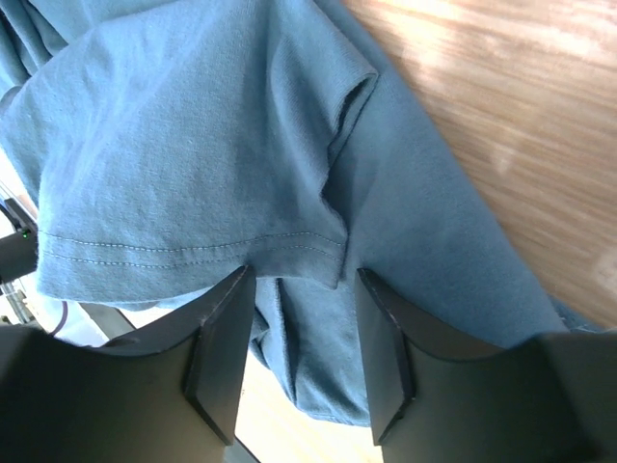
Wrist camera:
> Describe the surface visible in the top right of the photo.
It is a brown surface with a wood grain look.
> How much approach distance remains between the fingertips and the shirt at <193, 145>?
2.3 centimeters
> Need to know: does aligning with the shirt at <193, 145> require a leftward move of the jaws?
yes
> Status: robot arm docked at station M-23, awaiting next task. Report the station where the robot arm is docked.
M-23
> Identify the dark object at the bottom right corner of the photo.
It is one of the gripper's black fingers.
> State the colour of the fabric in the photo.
The fabric is a muted blue.
